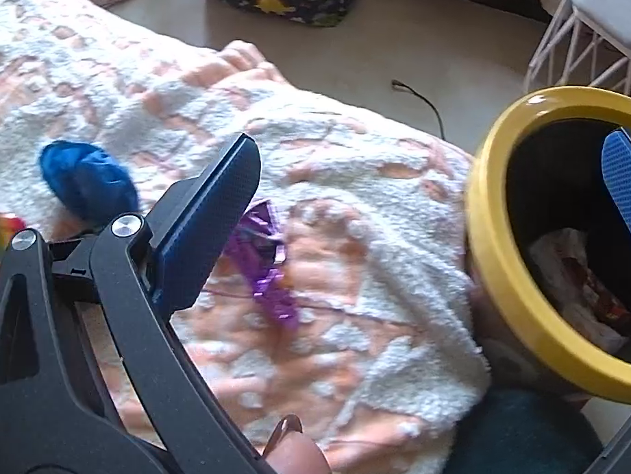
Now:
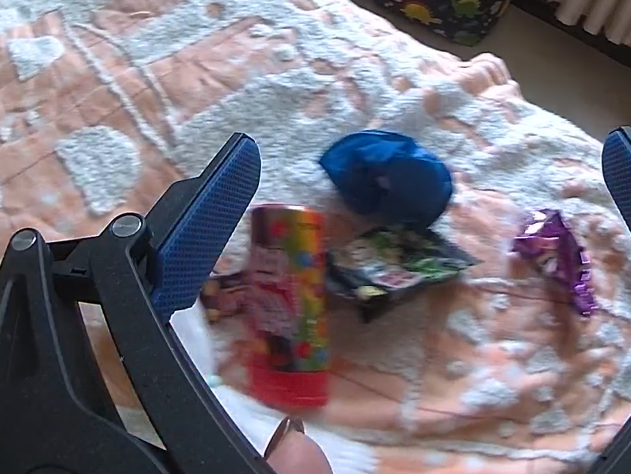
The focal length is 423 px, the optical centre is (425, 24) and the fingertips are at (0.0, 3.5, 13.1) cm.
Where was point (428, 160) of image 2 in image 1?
[95, 163]
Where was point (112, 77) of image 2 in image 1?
out of view
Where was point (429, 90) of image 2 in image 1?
[150, 93]
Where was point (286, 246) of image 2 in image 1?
out of view
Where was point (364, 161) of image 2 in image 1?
[62, 170]
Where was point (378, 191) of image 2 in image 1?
[82, 198]
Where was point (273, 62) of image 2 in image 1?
[25, 95]
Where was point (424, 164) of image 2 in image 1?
[92, 168]
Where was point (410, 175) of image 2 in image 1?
[88, 180]
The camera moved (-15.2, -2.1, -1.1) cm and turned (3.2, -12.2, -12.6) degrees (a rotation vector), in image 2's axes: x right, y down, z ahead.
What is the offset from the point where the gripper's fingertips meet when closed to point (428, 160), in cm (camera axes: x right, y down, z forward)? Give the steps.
Same point in image 1: (95, 163)
Lens distortion: too large to triangulate
Depth ≈ 20.5 cm
Right of the camera ≈ 0.2 cm
Down from the camera ≈ 6.8 cm
Offset = (right, down, depth) - fingertips = (0.2, 6.8, 20.5) - (0.0, 3.5, 13.1) = (0.2, 3.3, 7.4) cm
Between the fingers? no
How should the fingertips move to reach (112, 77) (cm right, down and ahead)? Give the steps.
Same point in image 1: out of view, so can't triangulate
Depth ≈ 22.0 cm
Right of the camera ≈ -20.6 cm
Down from the camera ≈ 3.5 cm
Offset = (right, down, depth) - fingertips = (-20.6, 3.5, 22.0) - (0.0, 3.5, 13.1) = (-20.6, 0.0, 8.9) cm
Between the fingers? no
